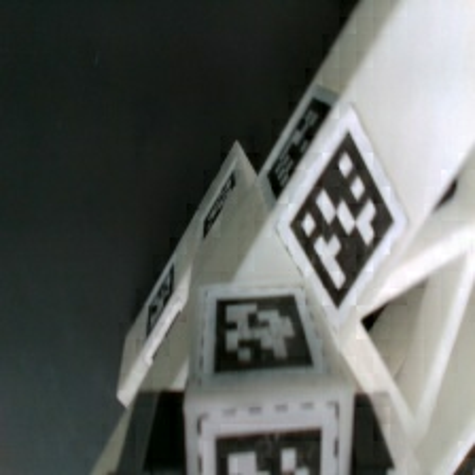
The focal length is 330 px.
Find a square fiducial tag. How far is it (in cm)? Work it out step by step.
Position in the image: (342, 219)
Endpoints: (286, 244), (390, 192)
Size in pixels = √((390 - 286)² + (244 - 192)²) = 116 px
True size ≈ 3.2 cm
Depth = focal length × true size / size in pixels = 330 × 3.2 / 116 = 9.1 cm
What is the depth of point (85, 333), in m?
0.195
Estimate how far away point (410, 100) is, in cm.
9.6
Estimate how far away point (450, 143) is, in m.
0.098
